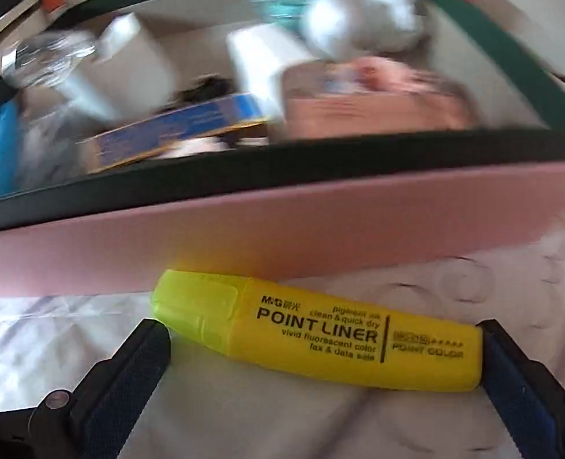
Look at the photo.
Relative to the camera, the point at 378,29 is deeper than the yellow highlighter near 324,336 by eight centimetres.
The estimated depth of the open box near 267,231 from the camera is ten centimetres.
In the real scene, the open box near 267,231 and the point at 198,456 are separated by seven centimetres, point to point.
The depth of the point at 220,421 is ten centimetres.
Measured from the camera, the point at 330,407 is ten centimetres away.
